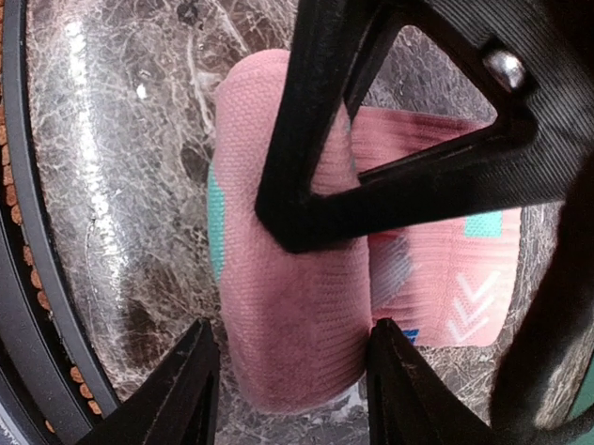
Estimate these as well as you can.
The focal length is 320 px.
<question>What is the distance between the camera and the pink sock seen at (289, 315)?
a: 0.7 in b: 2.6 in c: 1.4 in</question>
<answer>b: 2.6 in</answer>
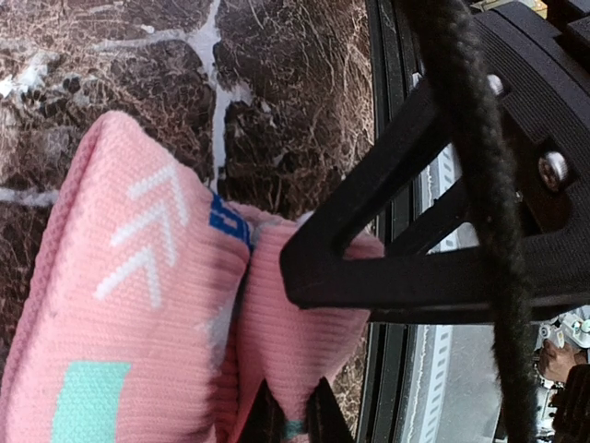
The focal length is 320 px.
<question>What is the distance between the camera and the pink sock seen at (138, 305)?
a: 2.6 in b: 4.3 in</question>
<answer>a: 2.6 in</answer>
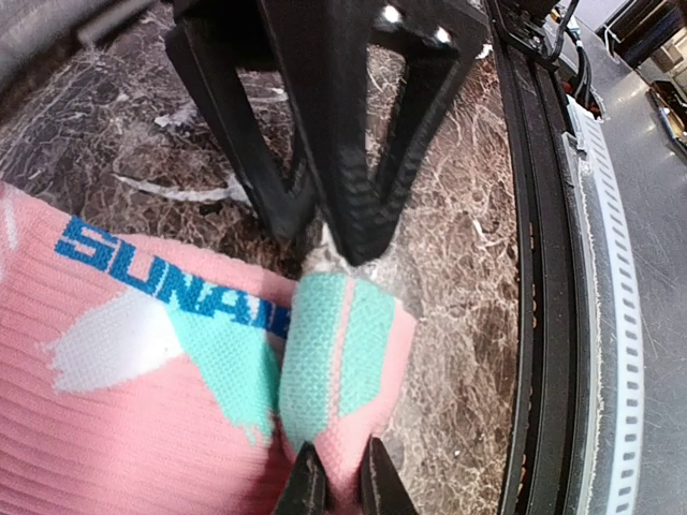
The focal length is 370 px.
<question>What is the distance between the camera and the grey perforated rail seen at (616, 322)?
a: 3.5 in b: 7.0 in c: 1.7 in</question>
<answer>b: 7.0 in</answer>
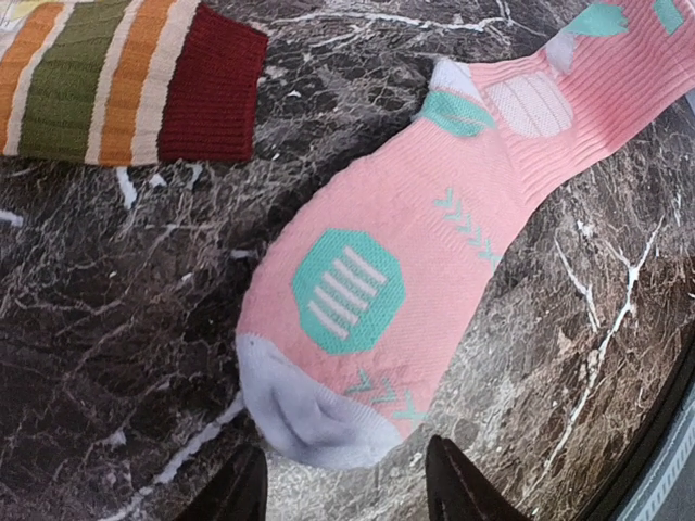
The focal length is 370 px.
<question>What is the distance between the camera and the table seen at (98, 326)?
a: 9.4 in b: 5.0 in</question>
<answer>b: 5.0 in</answer>
